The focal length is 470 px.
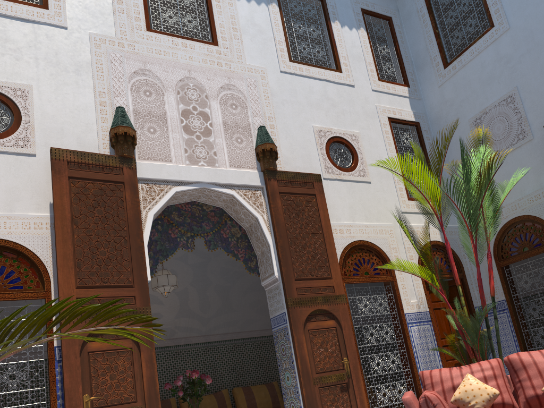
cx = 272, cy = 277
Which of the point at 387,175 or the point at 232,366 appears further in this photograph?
the point at 232,366

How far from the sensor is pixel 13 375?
4766 mm

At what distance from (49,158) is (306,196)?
2.04 m

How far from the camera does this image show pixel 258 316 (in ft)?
20.4

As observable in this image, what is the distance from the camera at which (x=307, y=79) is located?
4.60m

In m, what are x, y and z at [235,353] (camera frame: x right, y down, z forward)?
(-0.46, 0.97, 5.93)

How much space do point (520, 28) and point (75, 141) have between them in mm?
4062

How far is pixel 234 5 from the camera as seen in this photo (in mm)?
4429

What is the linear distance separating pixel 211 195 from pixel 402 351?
2.23 m

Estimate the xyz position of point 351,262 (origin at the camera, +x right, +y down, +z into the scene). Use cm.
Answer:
(72, -13, 422)

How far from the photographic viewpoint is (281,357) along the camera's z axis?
3812 millimetres

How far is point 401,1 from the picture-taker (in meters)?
5.62

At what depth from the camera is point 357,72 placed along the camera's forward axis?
4978mm

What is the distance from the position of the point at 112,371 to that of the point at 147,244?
112cm

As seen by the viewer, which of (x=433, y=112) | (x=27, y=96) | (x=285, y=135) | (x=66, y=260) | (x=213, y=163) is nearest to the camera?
(x=66, y=260)

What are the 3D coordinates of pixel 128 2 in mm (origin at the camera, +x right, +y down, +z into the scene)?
(-1201, -2295, 3889)

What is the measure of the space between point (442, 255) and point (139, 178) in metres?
3.09

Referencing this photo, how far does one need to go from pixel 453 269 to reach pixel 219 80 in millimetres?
2583

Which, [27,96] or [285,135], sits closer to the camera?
[27,96]

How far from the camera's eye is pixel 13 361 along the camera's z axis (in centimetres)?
480

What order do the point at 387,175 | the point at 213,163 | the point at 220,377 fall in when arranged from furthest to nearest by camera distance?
the point at 220,377 → the point at 387,175 → the point at 213,163

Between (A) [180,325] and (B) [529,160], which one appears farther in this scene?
(A) [180,325]

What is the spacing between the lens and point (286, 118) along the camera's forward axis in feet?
14.2
